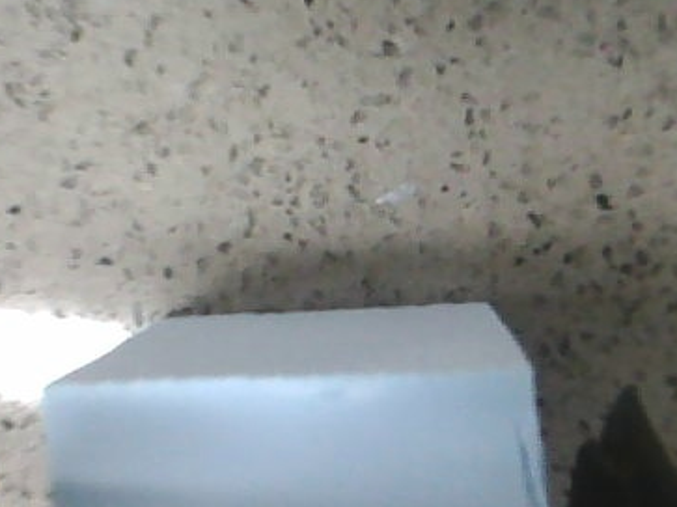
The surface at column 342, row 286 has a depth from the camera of 16.3 centimeters.
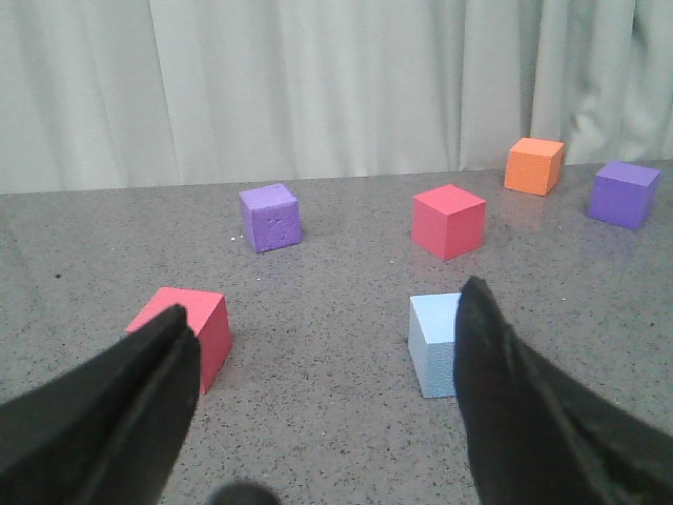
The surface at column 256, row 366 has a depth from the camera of 46.1 centimeters.
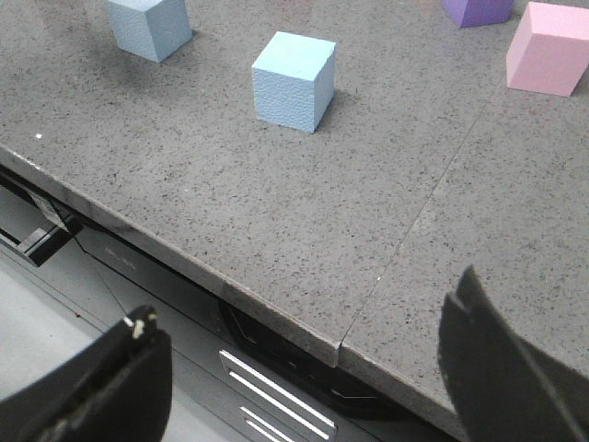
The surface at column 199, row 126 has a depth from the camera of 43.8 centimeters.
